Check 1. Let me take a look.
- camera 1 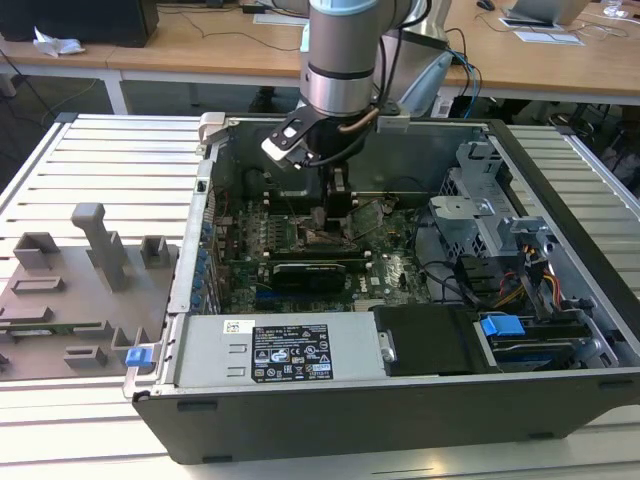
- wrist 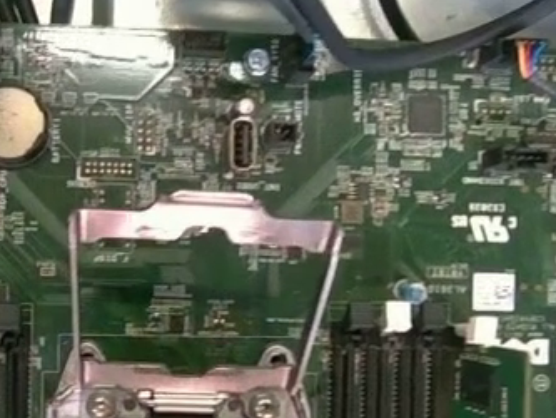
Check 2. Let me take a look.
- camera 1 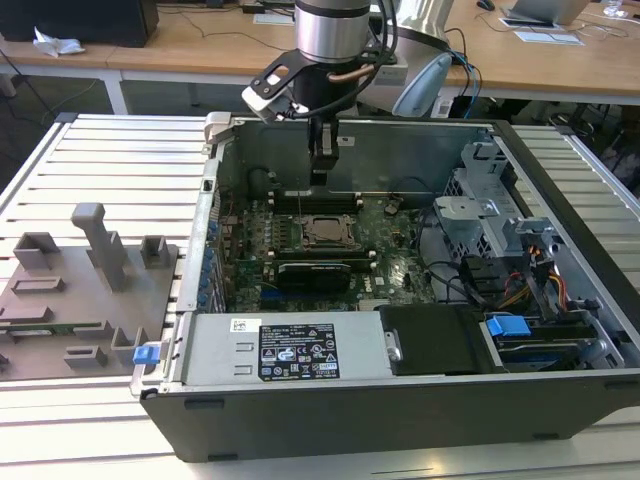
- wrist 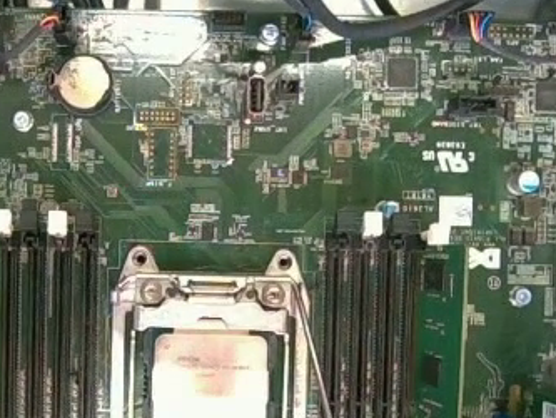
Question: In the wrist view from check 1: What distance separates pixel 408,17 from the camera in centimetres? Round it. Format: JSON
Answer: {"value_cm": 22}

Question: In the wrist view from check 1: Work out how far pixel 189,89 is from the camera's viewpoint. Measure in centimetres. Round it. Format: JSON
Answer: {"value_cm": 19}

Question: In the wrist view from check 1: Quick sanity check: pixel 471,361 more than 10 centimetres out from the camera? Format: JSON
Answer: {"value": true}

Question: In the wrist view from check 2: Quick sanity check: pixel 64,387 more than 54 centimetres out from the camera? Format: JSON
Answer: {"value": false}

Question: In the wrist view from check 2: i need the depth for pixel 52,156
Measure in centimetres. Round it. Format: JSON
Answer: {"value_cm": 25}

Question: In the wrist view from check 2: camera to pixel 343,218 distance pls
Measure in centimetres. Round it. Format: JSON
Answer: {"value_cm": 24}

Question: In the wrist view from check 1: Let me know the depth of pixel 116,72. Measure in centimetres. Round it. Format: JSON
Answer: {"value_cm": 19}

